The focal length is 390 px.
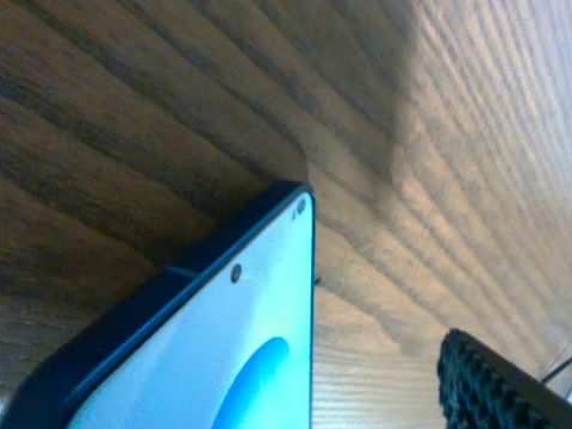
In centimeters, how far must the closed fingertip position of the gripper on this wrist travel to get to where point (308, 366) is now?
2.9

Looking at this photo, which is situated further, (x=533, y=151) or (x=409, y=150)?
(x=533, y=151)

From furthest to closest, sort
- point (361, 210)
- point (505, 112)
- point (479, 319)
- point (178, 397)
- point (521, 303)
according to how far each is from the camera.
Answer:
point (521, 303) → point (479, 319) → point (505, 112) → point (361, 210) → point (178, 397)

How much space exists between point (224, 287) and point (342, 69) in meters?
0.06

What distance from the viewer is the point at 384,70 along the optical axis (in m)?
0.10

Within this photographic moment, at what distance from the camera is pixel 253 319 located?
0.284 feet

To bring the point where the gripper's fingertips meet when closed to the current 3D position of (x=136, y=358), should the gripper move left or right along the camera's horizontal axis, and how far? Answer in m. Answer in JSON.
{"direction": "left", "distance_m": 0.027}

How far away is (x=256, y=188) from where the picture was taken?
0.10 meters

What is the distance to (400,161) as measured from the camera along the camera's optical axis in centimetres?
12.3

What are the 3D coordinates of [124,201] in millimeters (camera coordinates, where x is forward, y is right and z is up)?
(80, -32, 3)

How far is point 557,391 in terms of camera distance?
442 mm

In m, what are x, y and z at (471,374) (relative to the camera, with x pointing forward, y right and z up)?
(0.077, 0.038, -0.033)

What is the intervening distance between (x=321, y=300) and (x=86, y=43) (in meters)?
0.09

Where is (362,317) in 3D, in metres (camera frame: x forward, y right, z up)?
(0.144, 0.029, -0.039)

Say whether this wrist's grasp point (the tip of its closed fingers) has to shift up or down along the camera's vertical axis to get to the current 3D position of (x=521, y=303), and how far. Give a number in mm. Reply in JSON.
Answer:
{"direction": "down", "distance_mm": 24}

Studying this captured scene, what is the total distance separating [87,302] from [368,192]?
0.264 feet

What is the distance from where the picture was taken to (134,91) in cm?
7.3

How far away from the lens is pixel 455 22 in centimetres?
11.2

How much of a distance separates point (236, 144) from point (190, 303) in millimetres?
38

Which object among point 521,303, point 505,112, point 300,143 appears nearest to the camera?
point 300,143

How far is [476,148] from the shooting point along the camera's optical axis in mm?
144

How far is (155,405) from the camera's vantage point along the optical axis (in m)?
0.06

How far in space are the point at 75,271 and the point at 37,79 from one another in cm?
3.6

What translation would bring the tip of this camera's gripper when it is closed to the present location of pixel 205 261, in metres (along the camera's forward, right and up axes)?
(-0.018, -0.021, 0.025)

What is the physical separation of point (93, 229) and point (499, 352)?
271mm

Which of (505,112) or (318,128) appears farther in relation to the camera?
(505,112)

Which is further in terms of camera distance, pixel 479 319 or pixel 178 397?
pixel 479 319
